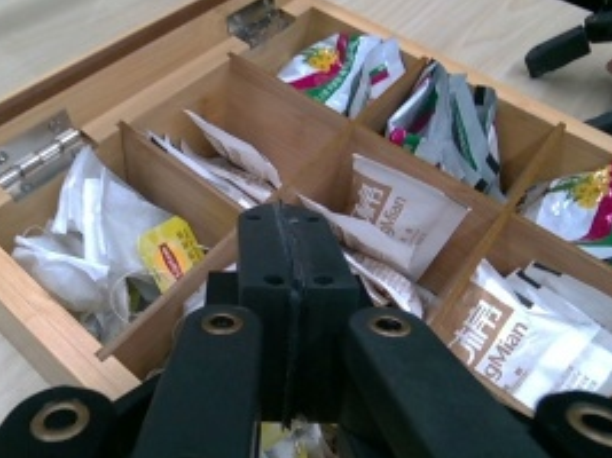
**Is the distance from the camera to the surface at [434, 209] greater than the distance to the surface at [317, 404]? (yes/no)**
Yes.

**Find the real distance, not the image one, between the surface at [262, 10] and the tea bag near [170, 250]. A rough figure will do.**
Close to 0.15 metres.

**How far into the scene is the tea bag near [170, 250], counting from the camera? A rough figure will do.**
It's 0.18 metres away.

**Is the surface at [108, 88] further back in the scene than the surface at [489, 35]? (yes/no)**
No.

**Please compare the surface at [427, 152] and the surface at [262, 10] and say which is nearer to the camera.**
the surface at [427, 152]

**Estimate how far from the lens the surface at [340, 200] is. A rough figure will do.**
Somewhere near 0.23 metres.

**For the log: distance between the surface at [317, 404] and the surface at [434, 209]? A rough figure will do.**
My estimate is 0.14 metres.

